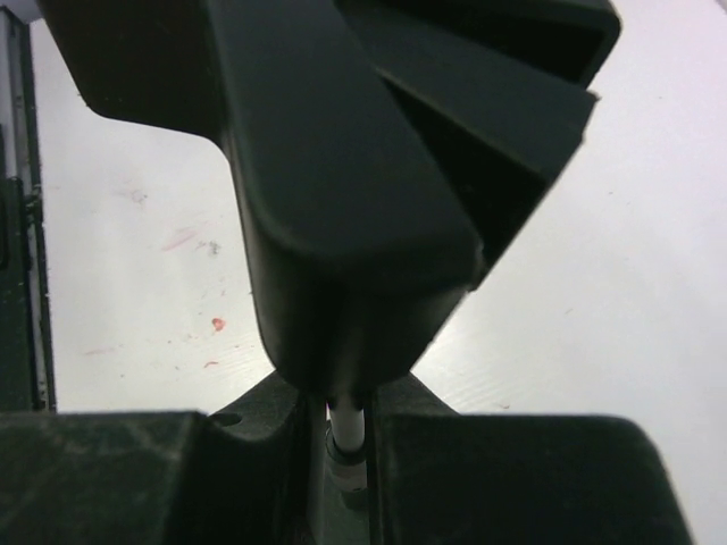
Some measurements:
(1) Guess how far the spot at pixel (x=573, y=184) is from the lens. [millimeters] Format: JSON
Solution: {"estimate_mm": 384}
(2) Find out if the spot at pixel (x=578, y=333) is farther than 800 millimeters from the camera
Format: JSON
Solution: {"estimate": false}
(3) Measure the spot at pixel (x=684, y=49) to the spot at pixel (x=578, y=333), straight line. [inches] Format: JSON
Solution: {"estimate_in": 11.7}
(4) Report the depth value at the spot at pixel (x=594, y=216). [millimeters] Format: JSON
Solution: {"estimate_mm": 372}
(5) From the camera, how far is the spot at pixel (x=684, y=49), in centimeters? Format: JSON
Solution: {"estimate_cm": 41.3}
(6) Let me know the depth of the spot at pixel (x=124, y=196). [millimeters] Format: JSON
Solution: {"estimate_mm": 452}
